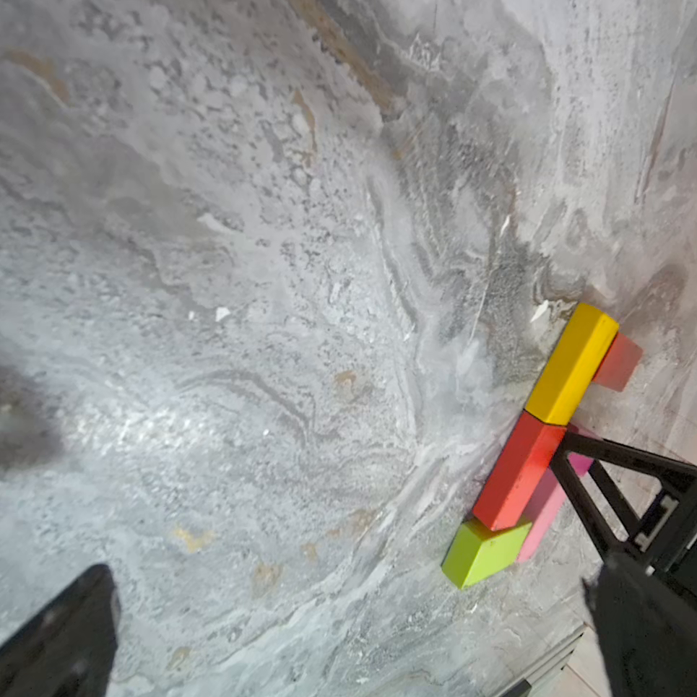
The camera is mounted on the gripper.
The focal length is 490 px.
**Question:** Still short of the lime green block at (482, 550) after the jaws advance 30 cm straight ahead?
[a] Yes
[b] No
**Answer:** [b] No

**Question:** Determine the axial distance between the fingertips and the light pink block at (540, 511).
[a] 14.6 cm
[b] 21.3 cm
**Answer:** [a] 14.6 cm

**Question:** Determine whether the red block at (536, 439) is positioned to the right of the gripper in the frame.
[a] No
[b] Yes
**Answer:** [b] Yes

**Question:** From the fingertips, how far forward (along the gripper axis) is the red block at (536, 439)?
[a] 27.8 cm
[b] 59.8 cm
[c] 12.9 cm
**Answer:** [c] 12.9 cm

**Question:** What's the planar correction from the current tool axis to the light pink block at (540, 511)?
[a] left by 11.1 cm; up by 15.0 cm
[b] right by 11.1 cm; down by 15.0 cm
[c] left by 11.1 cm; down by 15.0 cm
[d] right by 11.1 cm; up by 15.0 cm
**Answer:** [b] right by 11.1 cm; down by 15.0 cm

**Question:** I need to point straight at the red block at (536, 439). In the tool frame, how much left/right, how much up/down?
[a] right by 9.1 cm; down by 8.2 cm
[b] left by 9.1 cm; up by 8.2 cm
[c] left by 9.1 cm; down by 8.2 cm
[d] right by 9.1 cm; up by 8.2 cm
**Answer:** [a] right by 9.1 cm; down by 8.2 cm

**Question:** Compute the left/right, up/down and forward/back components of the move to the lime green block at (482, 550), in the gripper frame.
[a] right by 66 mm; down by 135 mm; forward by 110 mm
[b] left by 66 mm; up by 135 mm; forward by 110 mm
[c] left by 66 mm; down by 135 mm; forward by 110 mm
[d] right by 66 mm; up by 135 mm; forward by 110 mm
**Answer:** [a] right by 66 mm; down by 135 mm; forward by 110 mm

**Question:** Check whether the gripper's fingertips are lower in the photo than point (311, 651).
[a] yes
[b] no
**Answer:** [b] no

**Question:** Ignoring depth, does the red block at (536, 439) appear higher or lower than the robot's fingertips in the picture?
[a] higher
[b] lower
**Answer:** [a] higher

